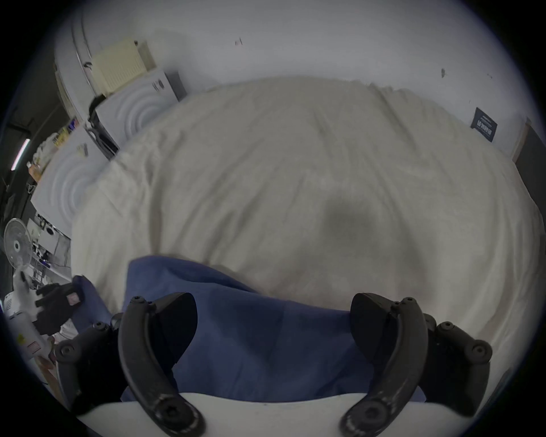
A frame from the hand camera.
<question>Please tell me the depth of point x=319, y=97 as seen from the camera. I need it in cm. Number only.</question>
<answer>33.7</answer>
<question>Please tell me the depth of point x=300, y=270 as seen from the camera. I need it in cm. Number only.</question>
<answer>13.4</answer>
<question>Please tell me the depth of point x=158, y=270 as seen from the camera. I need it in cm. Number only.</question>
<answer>10.9</answer>
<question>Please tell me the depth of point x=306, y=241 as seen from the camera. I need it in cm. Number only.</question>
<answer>14.6</answer>
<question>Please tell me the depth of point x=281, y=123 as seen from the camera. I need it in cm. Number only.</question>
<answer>27.3</answer>
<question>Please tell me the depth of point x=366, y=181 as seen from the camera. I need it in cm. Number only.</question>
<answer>16.9</answer>
